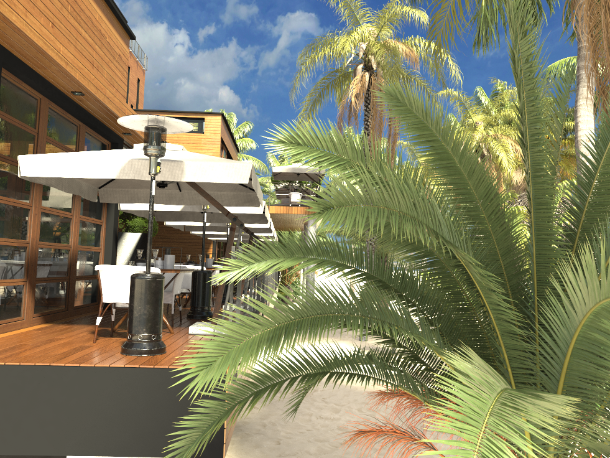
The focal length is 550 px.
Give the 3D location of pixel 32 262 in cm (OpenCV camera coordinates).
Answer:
(-331, 41, 672)

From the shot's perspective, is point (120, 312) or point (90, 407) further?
point (120, 312)

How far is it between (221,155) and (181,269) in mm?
18615

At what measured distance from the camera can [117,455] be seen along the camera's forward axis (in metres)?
4.42

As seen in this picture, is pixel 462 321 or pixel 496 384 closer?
pixel 496 384

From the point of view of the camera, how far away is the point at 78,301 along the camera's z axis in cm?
834

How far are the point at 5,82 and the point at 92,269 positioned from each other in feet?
12.0

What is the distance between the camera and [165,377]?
14.7ft

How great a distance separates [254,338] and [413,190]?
1267mm

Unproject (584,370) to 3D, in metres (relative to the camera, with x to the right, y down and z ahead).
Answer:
(1.71, 0.86, 3.37)

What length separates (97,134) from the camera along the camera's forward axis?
28.8 ft

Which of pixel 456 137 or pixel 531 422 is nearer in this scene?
pixel 531 422

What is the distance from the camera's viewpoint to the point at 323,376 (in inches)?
148

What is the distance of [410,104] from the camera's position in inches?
197

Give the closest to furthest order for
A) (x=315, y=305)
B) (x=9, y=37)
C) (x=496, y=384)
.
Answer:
(x=496, y=384) → (x=315, y=305) → (x=9, y=37)

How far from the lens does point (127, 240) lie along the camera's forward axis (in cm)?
1091

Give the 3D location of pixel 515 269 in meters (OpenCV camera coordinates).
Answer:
(1.77, 0.34, 4.63)

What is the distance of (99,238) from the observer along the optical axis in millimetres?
9130

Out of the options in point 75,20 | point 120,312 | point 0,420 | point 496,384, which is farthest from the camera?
point 120,312

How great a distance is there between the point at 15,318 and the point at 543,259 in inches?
223

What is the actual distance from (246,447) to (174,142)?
56.0 feet

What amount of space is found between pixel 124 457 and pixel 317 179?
74.8 feet

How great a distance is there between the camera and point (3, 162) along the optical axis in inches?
236
